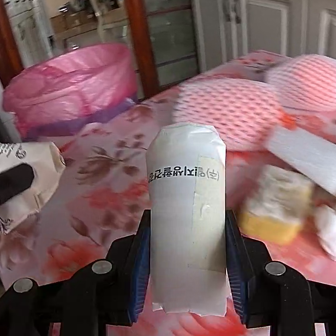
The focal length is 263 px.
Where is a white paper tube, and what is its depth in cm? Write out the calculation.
Pixel: (188, 209)
Opposite edges: (151, 220), (225, 218)
Size in pixels = √((225 - 151)² + (220 - 218)²) = 74 px
Physical size ≈ 3.2 cm
Distance from the camera = focal length × physical size / size in pixels = 263 × 3.2 / 74 = 11.4 cm
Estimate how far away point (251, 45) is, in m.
0.931
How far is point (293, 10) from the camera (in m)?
0.659
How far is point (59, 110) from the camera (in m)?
0.343
